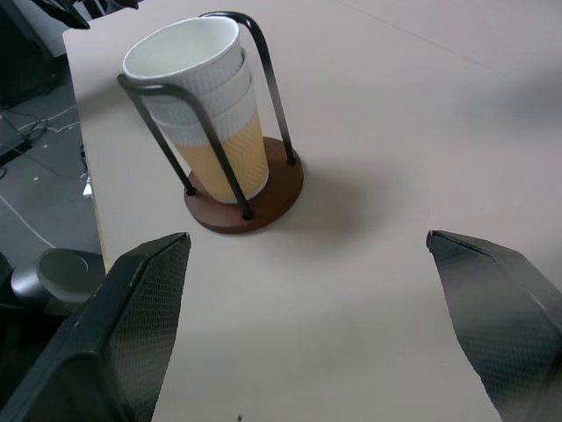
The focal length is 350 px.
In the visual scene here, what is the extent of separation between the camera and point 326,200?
10.80 inches

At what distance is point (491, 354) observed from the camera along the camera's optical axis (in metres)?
0.073

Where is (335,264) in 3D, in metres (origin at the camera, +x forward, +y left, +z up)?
(0.238, -0.040, -0.036)

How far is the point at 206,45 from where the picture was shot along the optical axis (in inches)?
9.11

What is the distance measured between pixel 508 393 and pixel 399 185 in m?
0.211

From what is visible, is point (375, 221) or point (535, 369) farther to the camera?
point (375, 221)

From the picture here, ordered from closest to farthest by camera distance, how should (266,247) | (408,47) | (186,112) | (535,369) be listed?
(535,369), (186,112), (266,247), (408,47)

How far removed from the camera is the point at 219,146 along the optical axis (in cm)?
22.1

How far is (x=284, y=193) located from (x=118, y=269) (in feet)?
0.699

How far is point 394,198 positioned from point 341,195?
0.040 metres

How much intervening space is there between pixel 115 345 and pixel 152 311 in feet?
0.046

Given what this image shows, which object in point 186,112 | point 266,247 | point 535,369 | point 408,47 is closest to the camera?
point 535,369

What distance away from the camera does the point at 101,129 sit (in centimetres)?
41.9

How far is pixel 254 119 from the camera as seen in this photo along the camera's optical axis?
24.1 cm

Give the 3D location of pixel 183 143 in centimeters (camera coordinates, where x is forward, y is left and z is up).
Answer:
(23.0, 6.1, 4.5)

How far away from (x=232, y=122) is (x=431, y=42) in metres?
0.281

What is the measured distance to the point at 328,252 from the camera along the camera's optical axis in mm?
245

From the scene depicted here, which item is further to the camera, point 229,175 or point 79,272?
point 79,272

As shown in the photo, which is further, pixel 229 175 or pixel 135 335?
pixel 229 175

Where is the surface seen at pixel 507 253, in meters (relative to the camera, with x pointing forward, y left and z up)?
(0.076, -0.051, -0.009)

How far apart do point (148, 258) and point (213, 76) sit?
0.487 feet

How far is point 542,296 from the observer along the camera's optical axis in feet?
0.207

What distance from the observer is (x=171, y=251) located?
87mm
